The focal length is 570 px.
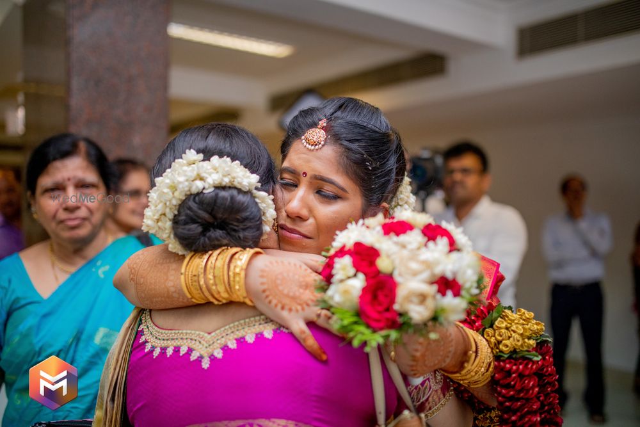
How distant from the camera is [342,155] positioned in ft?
4.88

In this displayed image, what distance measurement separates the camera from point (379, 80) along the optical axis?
7.04 metres

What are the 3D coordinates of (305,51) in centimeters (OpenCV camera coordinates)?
(-18, -207, 726)

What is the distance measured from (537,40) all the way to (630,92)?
1.29 meters

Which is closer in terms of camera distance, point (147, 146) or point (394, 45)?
point (147, 146)

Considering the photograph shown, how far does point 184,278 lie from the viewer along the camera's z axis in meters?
1.17

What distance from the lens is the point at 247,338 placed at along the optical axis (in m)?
1.15

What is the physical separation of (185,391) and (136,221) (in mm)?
2264

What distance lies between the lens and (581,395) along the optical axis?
562cm

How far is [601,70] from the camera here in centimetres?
485

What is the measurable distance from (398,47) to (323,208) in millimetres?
5306

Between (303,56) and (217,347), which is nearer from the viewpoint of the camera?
(217,347)

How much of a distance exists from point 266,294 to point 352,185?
49 cm

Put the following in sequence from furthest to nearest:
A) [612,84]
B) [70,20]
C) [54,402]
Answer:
[612,84] → [70,20] → [54,402]

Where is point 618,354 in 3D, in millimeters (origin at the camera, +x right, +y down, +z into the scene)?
(3562, 1680, 6766)

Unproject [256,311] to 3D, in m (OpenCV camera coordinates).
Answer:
(-0.13, 0.20, 1.17)

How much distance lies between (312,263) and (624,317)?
6756 millimetres

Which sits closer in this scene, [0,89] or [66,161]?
[66,161]

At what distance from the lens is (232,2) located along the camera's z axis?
4.44 metres

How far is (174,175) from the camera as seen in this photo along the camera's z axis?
1181 mm

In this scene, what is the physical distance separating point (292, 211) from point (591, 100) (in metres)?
5.75

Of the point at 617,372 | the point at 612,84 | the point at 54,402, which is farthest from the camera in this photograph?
the point at 617,372

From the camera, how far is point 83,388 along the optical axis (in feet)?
6.60
